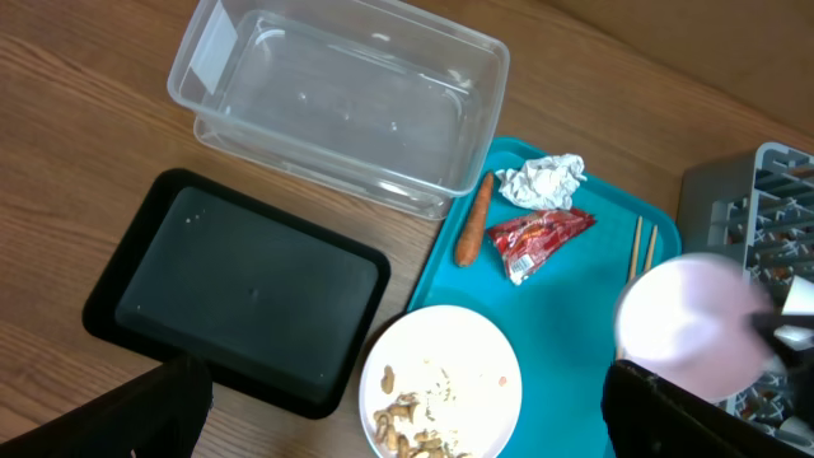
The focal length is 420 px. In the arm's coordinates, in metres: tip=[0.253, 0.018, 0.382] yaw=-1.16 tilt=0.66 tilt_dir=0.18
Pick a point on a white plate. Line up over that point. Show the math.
White plate: pixel (445, 336)
Spot straight below the gripper: (346, 321)
Offset right in the image ≈ 0.114 m
Offset up in the image ≈ -0.016 m
Image right, in the arm's axes = (cos(yaw), sin(yaw)) = (cos(-1.16), sin(-1.16)) = (0.399, -0.917)
Image up, in the arm's axes = (-sin(yaw), cos(yaw)) = (0.917, 0.399)
Move = offset right * image right + offset up * image up = 0.114 * (0.399, -0.917) + (-0.016) * (0.917, 0.399) = (0.031, -0.111) m
Target = tip + move = (0.253, 0.018) + (0.031, -0.111) = (0.284, -0.093) m
Length of the move = sqrt(0.031^2 + (-0.111)^2) = 0.115 m
Lined up before the move (within 0.02 m)? 0.115 >= 0.02, so no
